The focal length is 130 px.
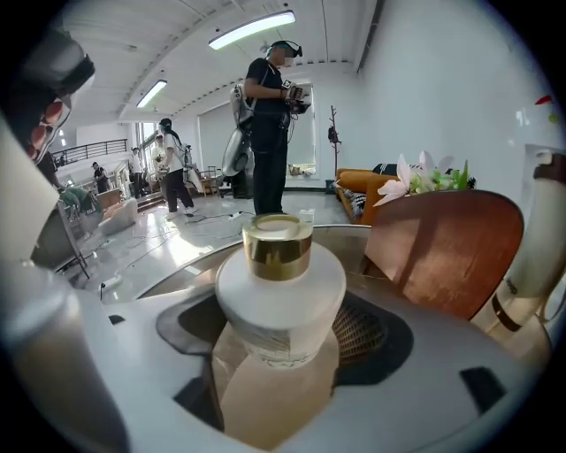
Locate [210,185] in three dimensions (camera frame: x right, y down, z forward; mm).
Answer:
(-2008, -1022, 3408)

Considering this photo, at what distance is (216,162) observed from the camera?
137.89 inches

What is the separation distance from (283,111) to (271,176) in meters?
0.484

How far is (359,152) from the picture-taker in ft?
7.481

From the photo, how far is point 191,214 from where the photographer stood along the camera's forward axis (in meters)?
1.855

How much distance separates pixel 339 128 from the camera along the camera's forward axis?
7.515ft

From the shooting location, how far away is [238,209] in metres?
1.967

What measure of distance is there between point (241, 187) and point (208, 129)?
2.577m

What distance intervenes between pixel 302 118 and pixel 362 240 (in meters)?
3.312

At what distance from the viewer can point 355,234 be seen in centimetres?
25.2

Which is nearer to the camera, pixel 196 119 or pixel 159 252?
pixel 159 252

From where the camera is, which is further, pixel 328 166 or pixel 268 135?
pixel 328 166

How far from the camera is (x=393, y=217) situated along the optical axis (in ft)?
0.400

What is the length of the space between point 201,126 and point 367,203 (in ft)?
16.012

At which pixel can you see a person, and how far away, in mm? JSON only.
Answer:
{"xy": [270, 124], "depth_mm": 817}

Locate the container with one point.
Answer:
[281,291]

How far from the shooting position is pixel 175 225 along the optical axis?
1.499m

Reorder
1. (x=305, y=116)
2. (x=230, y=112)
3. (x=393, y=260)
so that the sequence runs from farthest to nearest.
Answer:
(x=230, y=112) → (x=305, y=116) → (x=393, y=260)

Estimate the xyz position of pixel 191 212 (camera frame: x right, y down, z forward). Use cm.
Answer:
(-150.0, -14.8, 194.5)
